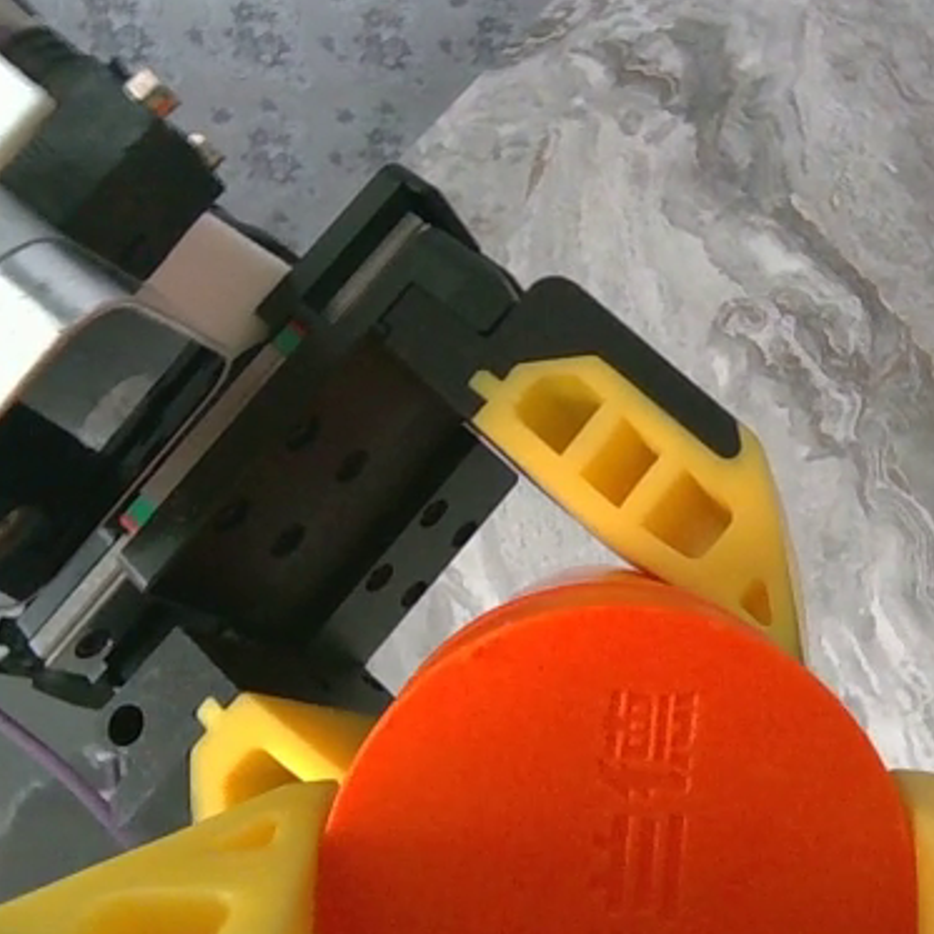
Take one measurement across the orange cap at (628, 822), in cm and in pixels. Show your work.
Physical size ≈ 4.4 cm
Endpoints: (329, 822), (907, 822)
Size in the image = 907 - 329 = 578 px
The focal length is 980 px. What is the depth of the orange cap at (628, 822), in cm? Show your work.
Distance = focal length × physical size / size in the image = 980 × 4.4 / 578 = 7.5 cm
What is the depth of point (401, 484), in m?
0.179
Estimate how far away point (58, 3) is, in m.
0.580
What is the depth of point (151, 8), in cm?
60.7
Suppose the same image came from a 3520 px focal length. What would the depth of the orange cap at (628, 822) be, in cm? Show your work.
Distance = focal length × physical size / size in the image = 3520 × 4.4 / 578 = 26.8 cm
